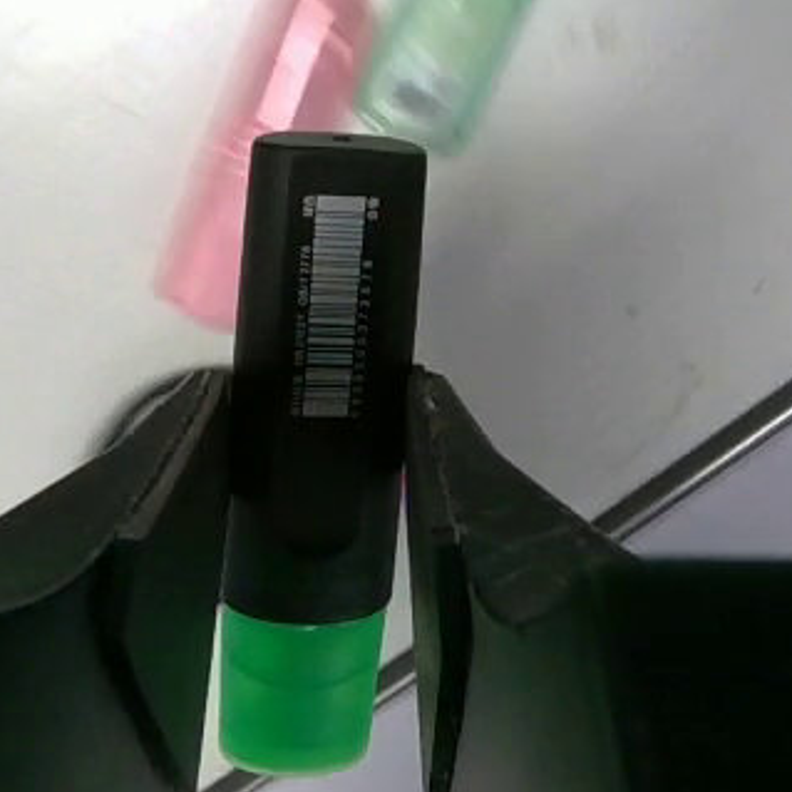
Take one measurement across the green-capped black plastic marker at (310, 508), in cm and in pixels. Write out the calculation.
Physical size ≈ 8.9 cm
Endpoints: (288, 772), (342, 134)
Size in the image = sqrt((342 - 288)^2 + (772 - 134)^2) = 640 px
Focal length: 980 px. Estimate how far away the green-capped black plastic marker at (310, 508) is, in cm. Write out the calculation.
Distance = focal length * physical size / size in the image = 980 * 8.9 / 640 = 13.6 cm
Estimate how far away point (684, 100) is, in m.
0.215
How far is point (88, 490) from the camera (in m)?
0.095
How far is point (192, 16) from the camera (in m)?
0.211
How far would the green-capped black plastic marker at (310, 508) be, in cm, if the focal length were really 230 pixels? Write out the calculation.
Distance = focal length * physical size / size in the image = 230 * 8.9 / 640 = 3.2 cm
